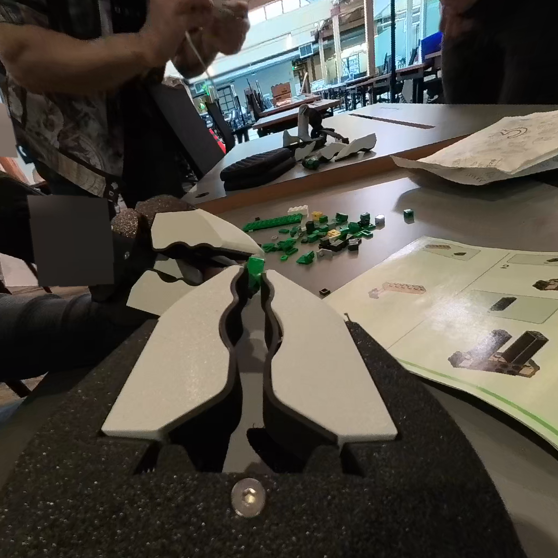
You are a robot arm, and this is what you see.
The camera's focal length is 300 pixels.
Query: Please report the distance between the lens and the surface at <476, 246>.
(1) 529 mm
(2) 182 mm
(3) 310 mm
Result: (3) 310 mm
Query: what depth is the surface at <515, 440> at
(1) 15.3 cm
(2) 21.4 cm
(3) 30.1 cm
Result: (1) 15.3 cm
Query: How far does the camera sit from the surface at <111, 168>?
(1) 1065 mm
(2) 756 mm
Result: (2) 756 mm
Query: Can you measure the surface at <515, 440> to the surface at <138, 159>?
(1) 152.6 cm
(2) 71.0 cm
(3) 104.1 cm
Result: (3) 104.1 cm
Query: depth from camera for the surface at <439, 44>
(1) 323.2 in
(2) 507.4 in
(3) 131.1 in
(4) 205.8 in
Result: (3) 131.1 in
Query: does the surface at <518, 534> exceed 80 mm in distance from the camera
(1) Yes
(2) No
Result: (1) Yes
